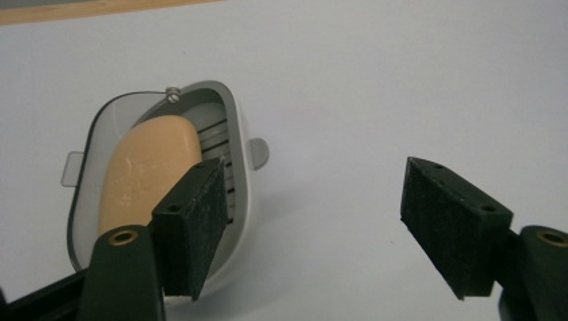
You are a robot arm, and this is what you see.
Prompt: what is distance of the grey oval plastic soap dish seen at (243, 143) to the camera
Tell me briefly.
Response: The camera is 16.6 cm from the grey oval plastic soap dish seen at (243, 143).

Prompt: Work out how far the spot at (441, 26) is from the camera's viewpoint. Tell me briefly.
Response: Estimated at 36.3 cm.

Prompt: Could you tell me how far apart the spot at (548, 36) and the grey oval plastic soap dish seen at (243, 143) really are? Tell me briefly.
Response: Roughly 44.0 cm.

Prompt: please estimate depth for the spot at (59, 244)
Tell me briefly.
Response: It's 17.4 cm away.

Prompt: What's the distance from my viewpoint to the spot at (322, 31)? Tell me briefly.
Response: About 33.2 cm from the camera.

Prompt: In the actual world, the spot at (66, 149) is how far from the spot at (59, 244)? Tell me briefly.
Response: roughly 7.5 cm

